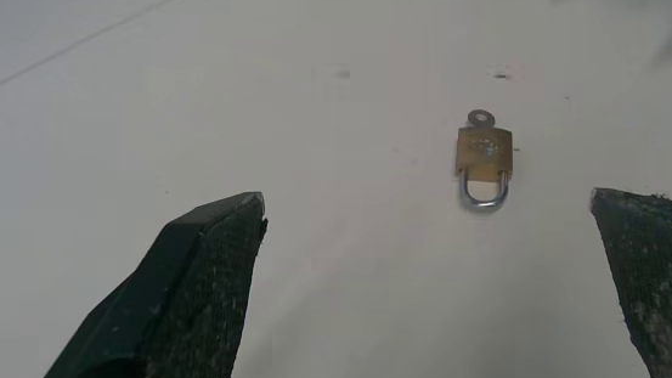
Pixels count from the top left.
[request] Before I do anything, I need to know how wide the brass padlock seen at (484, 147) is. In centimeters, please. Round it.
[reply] I'd estimate 2 centimeters.
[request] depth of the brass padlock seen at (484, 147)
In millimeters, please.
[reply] Roughly 196 millimeters.
